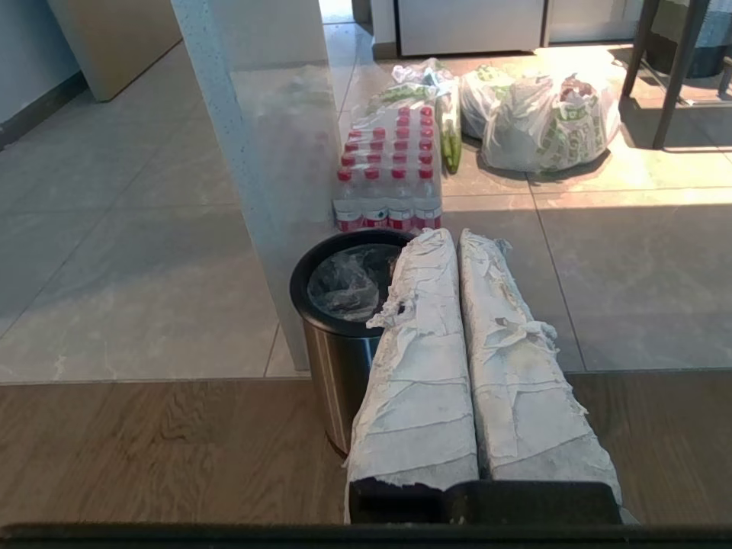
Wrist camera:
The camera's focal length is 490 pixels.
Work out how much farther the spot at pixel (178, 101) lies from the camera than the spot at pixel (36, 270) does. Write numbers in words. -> seventy-nine centimetres
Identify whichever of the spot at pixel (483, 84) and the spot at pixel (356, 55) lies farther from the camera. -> the spot at pixel (356, 55)
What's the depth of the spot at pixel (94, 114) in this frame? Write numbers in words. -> two hundred nine centimetres
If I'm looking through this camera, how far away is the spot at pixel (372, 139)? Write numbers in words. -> one hundred twenty-five centimetres
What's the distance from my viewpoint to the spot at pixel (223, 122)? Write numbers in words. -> sixty-five centimetres
